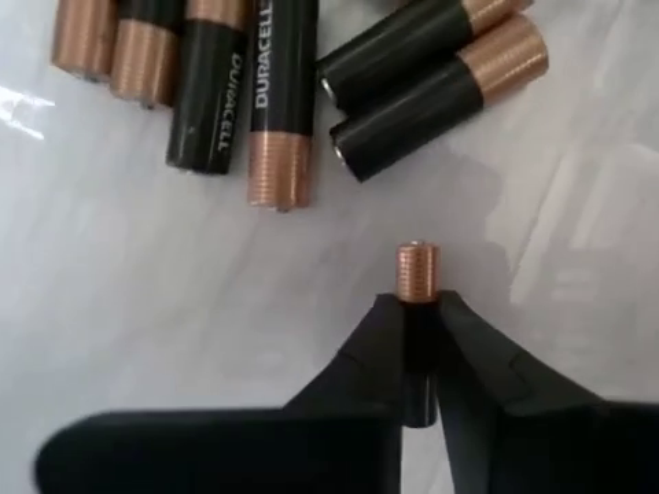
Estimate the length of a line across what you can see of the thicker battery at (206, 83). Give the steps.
Actual span ≈ 1.1 cm
Endpoints: (180, 80), (241, 88)
Span in pixels = √((241 - 180)² + (88 - 80)²) = 62 px
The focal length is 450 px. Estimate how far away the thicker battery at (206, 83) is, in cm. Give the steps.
Distance = focal length × actual span / span in pixels = 450 × 1.1 / 62 = 8.0 cm
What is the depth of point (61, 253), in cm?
9.7
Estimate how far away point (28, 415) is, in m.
0.103
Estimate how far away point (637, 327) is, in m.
0.093
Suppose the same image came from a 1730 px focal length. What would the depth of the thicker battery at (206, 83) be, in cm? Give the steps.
Distance = focal length × actual span / span in pixels = 1730 × 1.1 / 62 = 30.7 cm
